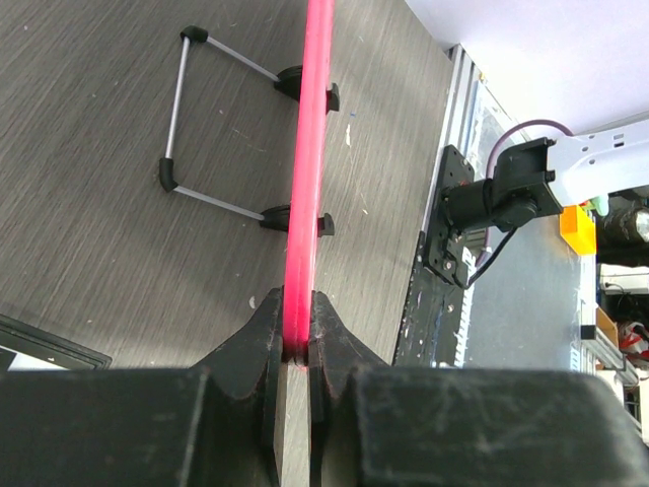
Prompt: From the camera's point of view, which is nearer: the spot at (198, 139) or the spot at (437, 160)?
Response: the spot at (198, 139)

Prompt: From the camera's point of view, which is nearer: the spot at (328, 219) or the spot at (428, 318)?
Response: the spot at (328, 219)

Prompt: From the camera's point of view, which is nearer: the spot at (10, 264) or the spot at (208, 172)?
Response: the spot at (10, 264)

